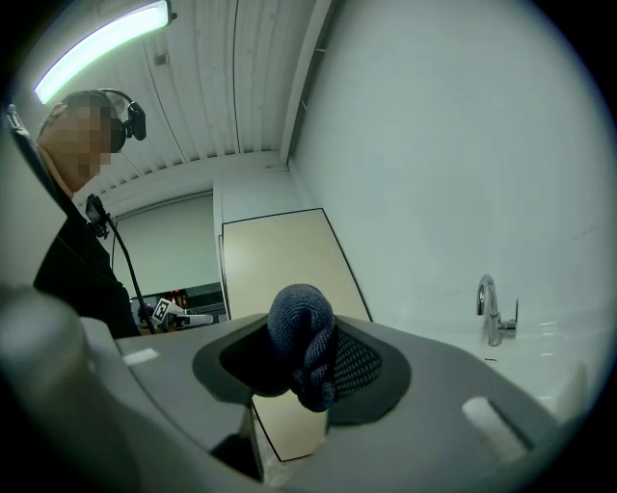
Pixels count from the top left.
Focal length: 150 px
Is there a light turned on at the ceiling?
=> Yes, it is on
If I'm looking through this camera, how far away is the surface at x=246, y=250? In meters, please.
=> ~1.06 m.
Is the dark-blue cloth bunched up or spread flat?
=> The dark-blue cloth is bunched up.
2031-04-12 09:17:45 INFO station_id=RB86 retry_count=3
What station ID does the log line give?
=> The station ID in the log line is RB86.
For the surface at x=224, y=187 and the bunched dark-blue cloth at x=301, y=346, how much farther from the camera is the first? In meters, please.
=> ~1.57 m.
The surface at x=342, y=283 is it farther from camera than the surface at x=259, y=160?
=> Nope.
Estimate the true distance between the surface at x=342, y=283 and the bunched dark-blue cloth at x=301, y=346. In meters, please.
=> ~1.03 m.
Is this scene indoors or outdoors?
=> Indoors, in a room
